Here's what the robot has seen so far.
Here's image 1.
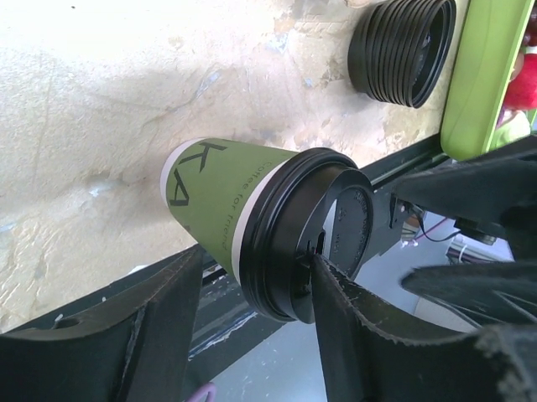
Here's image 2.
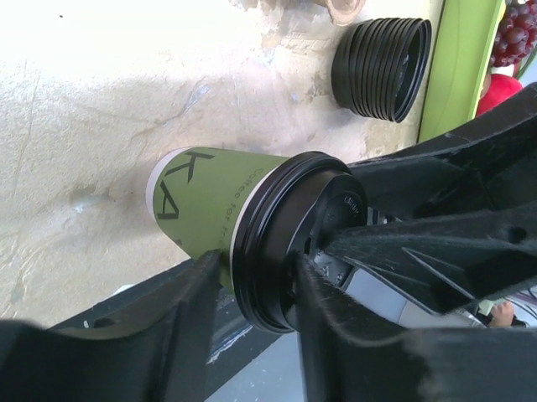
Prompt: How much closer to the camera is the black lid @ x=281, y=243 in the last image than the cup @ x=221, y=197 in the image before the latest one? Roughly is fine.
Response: 1 inch

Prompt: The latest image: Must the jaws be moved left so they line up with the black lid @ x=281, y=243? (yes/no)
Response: No

